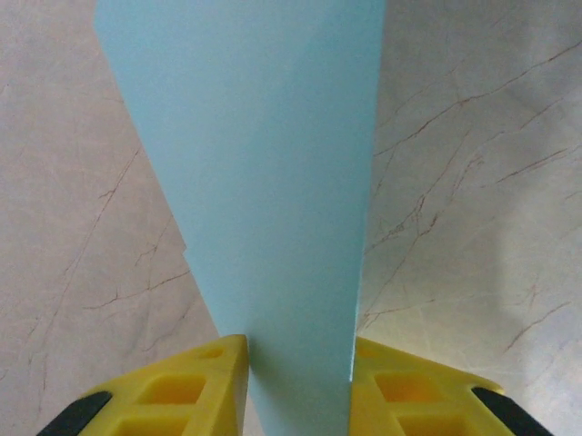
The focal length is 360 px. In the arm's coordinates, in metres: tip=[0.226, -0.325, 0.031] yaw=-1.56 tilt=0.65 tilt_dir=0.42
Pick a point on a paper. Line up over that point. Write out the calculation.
Paper: pixel (255, 182)
Where the gripper would land: (300, 344)
Gap right in the picture ≈ -0.013 m
Gap up in the picture ≈ 0.050 m
Picture right, in the arm's axes = (cos(yaw), sin(yaw)) = (cos(-1.56), sin(-1.56)) = (0.011, -1.000)
Picture up, in the arm's axes = (-sin(yaw), cos(yaw)) = (1.000, 0.011)
Move = gap right × picture right + gap up × picture up = -0.013 × (0.011, -1.000) + 0.050 × (1.000, 0.011) = (0.050, 0.014) m
Goal = tip + move = (0.226, -0.325) + (0.050, 0.014) = (0.276, -0.311) m
Length of the move = √(0.050² + 0.014²) = 0.052 m
Already lined up (within 0.02 m)? 0.052 ≥ 0.02, so no
